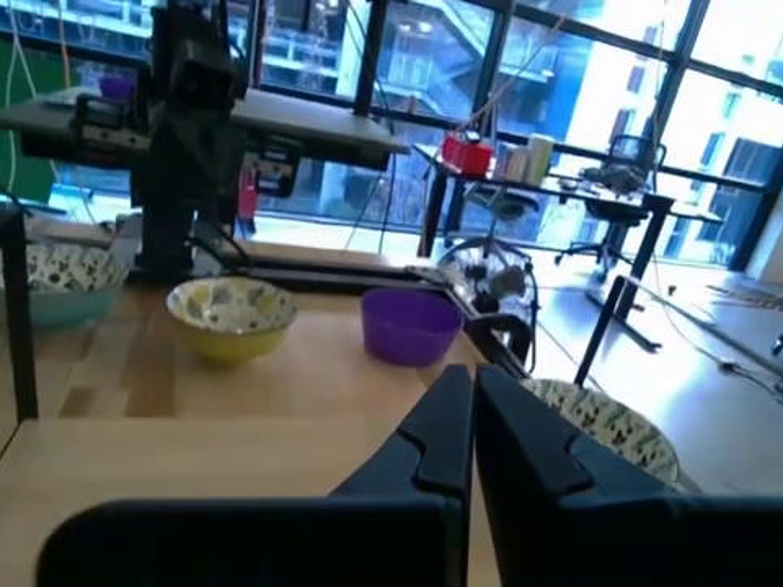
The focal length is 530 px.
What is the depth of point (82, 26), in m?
2.616
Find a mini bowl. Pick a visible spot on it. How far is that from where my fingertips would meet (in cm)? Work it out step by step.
Where the fingertips would meet: at (477, 384), depth: about 10.9 cm
Mini bowl: at (602, 416), depth: about 38.0 cm
Forward = object depth - fingertip depth = 38.0 - 10.9 = 27.1 cm
Right of the fingertips: about 11.7 cm
Down from the fingertips: about 6.9 cm
Straight-line distance = sqrt(forward^2 + right^2 + down^2) = sqrt(27.1^2 + 11.7^2 + 6.9^2) = 30.3 cm
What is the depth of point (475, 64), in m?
3.299
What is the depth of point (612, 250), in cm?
355.6
